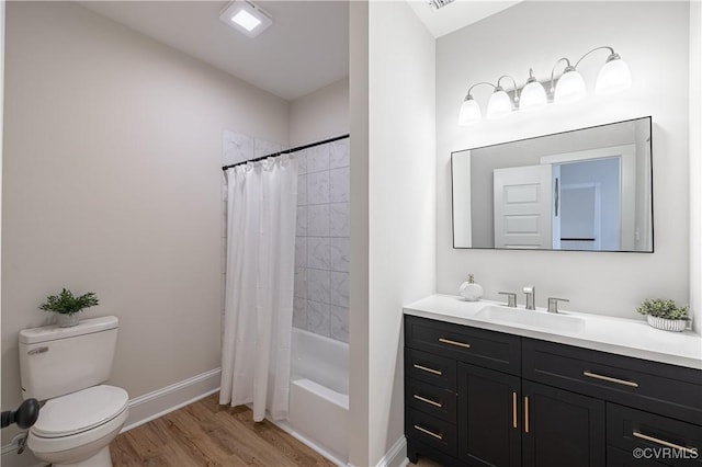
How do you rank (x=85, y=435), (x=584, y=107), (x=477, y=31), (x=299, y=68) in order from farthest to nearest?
(x=299, y=68)
(x=477, y=31)
(x=584, y=107)
(x=85, y=435)

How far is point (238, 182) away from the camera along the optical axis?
260 cm

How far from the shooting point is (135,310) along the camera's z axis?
2.28 m

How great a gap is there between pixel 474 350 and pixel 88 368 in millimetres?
2218

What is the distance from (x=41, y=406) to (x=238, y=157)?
6.92 ft

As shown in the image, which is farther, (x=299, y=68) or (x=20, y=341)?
(x=299, y=68)

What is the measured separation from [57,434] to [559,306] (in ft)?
8.85

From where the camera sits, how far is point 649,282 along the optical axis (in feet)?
5.52

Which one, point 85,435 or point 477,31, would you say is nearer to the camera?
point 85,435

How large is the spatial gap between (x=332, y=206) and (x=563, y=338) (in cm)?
201

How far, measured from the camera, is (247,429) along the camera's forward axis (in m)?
2.19

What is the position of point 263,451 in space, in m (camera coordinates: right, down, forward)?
(-0.53, 1.33, 1.99)

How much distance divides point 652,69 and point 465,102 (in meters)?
0.92

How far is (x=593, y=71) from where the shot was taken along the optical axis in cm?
183

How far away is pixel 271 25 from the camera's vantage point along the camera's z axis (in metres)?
2.29

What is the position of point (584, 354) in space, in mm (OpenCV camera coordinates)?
(1019, 530, 1424)

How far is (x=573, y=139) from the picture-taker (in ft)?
6.16

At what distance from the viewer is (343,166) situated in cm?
288

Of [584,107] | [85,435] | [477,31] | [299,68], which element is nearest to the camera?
[85,435]

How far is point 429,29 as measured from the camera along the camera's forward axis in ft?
7.60

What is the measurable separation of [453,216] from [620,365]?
1229mm

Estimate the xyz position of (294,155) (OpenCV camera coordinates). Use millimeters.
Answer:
(-382, -531, 2203)

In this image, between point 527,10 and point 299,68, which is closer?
point 527,10
